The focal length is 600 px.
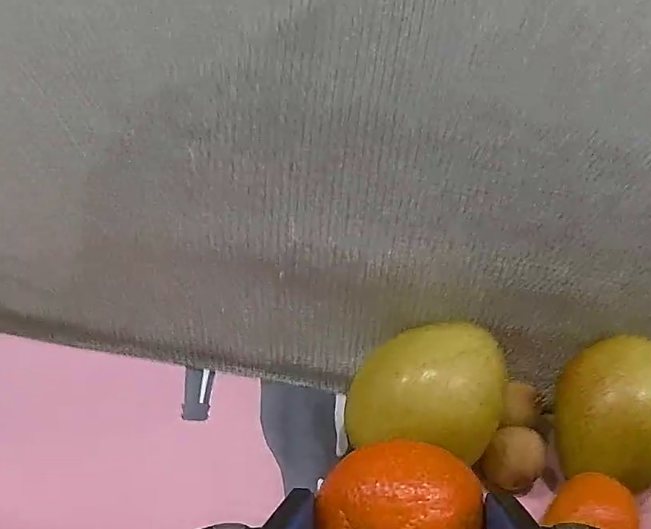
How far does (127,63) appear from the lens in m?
0.202

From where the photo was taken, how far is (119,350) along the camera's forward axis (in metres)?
0.262

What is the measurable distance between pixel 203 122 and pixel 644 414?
0.199 meters

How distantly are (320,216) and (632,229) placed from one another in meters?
0.122

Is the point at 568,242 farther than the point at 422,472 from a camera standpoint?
Yes

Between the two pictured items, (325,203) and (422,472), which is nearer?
(422,472)

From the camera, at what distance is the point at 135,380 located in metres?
0.240

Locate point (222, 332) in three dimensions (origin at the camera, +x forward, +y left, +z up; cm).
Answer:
(25.3, 4.4, -2.8)

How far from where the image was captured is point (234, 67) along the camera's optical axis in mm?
202

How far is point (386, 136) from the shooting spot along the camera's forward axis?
0.689 ft

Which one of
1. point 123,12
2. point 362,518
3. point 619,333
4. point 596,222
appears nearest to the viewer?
point 362,518

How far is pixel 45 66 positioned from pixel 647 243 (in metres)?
0.243

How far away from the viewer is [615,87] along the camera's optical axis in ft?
0.642

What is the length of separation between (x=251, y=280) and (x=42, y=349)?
9.8 cm

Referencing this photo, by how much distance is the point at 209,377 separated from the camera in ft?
0.805

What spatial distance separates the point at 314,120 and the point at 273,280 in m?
0.066

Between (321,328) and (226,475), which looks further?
(321,328)

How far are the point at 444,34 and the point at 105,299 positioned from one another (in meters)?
0.171

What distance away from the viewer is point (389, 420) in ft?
0.689

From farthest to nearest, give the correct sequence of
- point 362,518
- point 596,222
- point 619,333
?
point 619,333 > point 596,222 > point 362,518

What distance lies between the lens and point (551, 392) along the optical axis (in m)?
0.254

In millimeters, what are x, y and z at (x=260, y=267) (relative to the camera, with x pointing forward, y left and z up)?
(236, 25, -1)

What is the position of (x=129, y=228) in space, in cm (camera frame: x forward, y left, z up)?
(23.2, 7.8, 1.6)
